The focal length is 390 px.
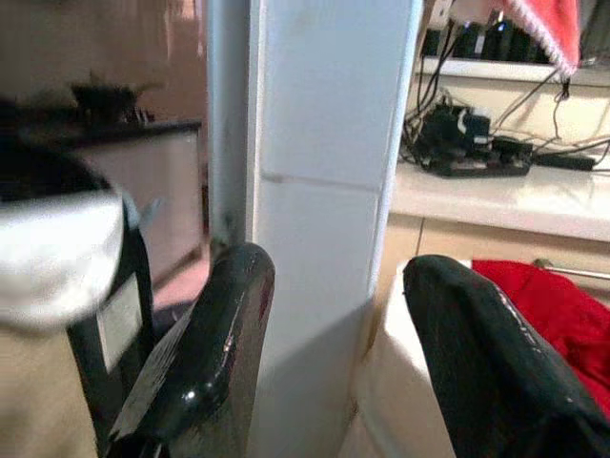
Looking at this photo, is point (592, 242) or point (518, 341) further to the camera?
point (592, 242)

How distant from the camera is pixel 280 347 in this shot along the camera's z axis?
46.6 centimetres

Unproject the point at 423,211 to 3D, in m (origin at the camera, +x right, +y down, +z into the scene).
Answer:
(0.179, -0.028, 0.608)

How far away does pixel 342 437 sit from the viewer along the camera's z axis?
0.504m

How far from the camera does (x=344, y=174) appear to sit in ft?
1.222

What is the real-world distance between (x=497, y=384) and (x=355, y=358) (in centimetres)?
41.6

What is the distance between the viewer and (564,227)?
58.3 centimetres

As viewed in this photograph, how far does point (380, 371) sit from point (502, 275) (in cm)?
26.3

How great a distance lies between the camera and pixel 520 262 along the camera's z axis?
562 mm

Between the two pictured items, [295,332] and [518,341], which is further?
[295,332]

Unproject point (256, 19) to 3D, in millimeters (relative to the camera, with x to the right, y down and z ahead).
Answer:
(-44, -179, 329)

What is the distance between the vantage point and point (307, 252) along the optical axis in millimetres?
411

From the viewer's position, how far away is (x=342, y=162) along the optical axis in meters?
0.368

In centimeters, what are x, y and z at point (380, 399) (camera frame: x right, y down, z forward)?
(7.3, 17.3, 39.7)

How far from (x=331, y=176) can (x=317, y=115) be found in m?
0.057

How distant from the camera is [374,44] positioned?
327 millimetres

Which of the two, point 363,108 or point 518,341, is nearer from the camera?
point 518,341

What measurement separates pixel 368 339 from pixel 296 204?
180mm

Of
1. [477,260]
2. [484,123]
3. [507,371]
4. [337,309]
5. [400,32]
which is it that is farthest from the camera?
[484,123]

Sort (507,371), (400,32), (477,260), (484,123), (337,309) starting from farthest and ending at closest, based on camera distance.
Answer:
(484,123) → (477,260) → (337,309) → (400,32) → (507,371)

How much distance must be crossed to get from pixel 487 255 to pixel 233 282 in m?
0.623

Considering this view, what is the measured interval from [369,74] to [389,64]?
0.019m

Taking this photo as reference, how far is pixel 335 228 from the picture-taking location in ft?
1.299
